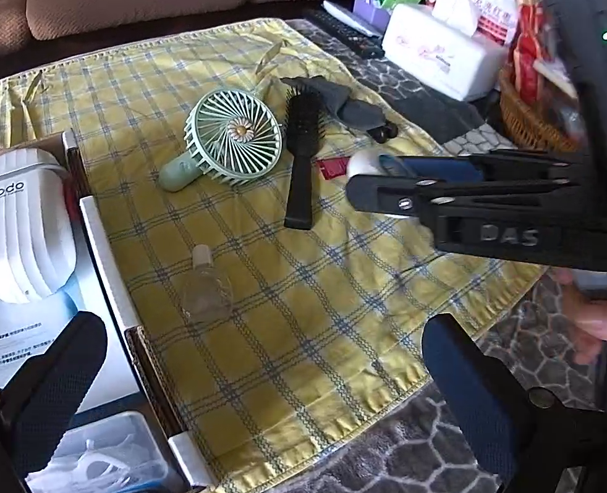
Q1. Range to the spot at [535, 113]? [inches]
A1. The z-distance from the camera to the spot at [535, 113] is 14.7 in.

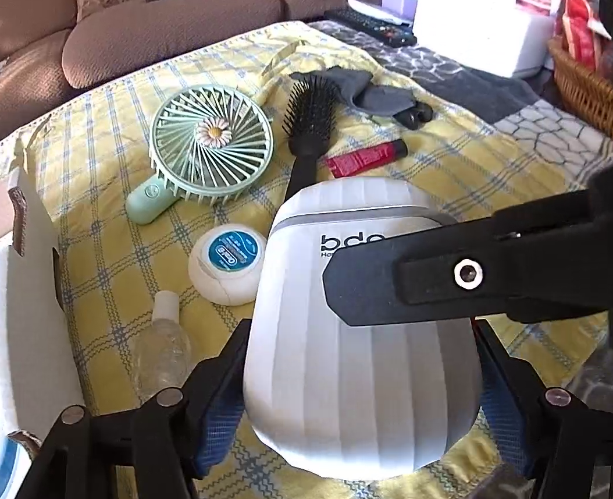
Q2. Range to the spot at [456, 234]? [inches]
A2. The z-distance from the camera to the spot at [456, 234] is 2.4 in.

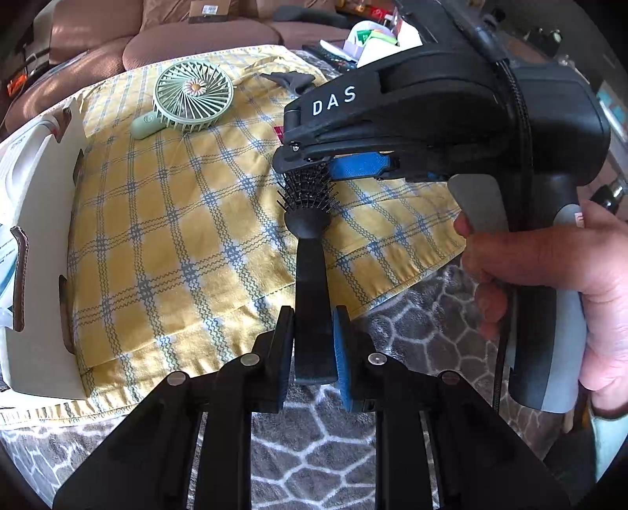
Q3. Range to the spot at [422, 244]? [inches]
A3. The z-distance from the camera to the spot at [422, 244] is 7.2 in.

